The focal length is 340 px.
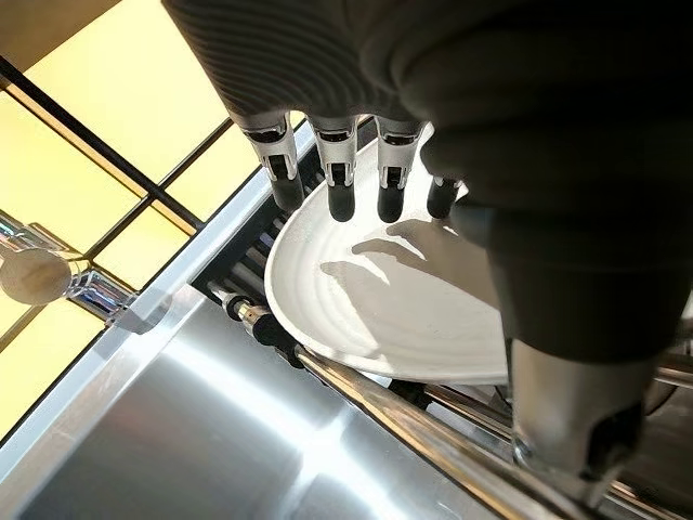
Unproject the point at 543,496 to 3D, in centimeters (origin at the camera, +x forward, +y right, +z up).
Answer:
(8.2, 4.5, -5.2)

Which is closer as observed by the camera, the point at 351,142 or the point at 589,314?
the point at 589,314

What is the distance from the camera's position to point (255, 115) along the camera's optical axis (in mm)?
106

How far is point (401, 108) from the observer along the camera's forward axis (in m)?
0.095

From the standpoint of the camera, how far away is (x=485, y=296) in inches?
4.67

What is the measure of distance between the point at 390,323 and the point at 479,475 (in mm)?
57

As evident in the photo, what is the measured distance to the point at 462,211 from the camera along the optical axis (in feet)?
0.211

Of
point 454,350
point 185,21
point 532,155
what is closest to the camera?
point 532,155

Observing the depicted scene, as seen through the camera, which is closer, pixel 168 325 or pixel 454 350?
pixel 454 350

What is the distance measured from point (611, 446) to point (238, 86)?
0.385 feet

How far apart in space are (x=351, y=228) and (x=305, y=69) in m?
0.110

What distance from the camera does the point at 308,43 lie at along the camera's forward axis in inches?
2.70

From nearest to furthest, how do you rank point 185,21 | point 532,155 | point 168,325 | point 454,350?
point 532,155
point 185,21
point 454,350
point 168,325

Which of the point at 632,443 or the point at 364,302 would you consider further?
the point at 364,302

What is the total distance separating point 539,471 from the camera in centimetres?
8.1

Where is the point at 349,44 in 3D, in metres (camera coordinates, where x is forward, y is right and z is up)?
(0.066, -0.001, 0.046)

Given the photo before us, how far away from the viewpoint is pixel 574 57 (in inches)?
1.77

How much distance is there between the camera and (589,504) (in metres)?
0.081

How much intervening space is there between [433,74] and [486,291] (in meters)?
0.083

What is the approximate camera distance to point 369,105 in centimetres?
8.8

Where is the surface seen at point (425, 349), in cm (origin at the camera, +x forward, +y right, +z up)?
(11.3, 2.4, -2.3)

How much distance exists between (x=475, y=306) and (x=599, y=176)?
0.252 ft
